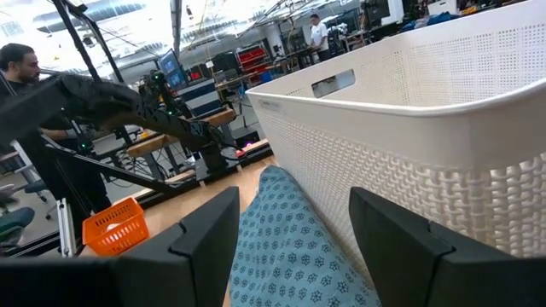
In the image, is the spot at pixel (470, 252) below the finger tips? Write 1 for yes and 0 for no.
1
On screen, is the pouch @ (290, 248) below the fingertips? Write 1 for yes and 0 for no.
1
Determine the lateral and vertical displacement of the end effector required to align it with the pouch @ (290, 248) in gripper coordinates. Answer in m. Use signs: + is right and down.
(0.007, 0.128)
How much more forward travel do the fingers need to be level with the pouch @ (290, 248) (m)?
0.124
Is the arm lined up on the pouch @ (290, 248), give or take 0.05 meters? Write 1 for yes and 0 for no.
0
